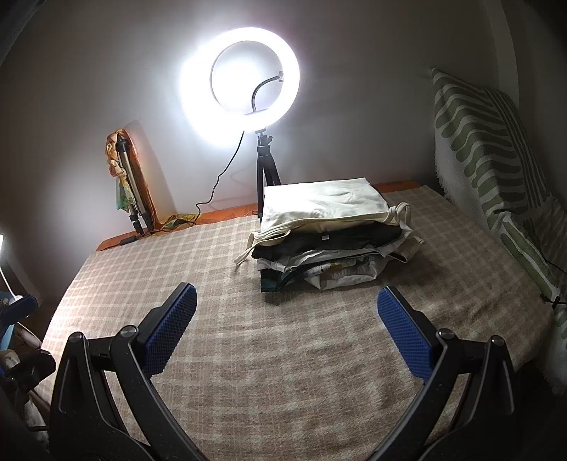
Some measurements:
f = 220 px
Prompt: Where in the image can you see a small tripod?
Response: (x=265, y=168)

Prompt: Estimate the distance that separates the cream tote bag seen at (x=323, y=202) and point (x=395, y=331). Use a full sentence.
Response: The direct distance between the cream tote bag seen at (x=323, y=202) and point (x=395, y=331) works out to 11.9 inches.

Prompt: which of point (x=261, y=122) and point (x=386, y=306) does the camera see from farther away
Use a full sentence.
Response: Between point (x=261, y=122) and point (x=386, y=306), the more distant from the lens is point (x=261, y=122).

Prompt: Point (x=181, y=246) vs point (x=366, y=162): is the first one farther from the camera?
Response: nope

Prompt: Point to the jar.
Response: I can't tell, because I don't see any jar.

Prompt: Is a checked blanket visible?
Response: yep

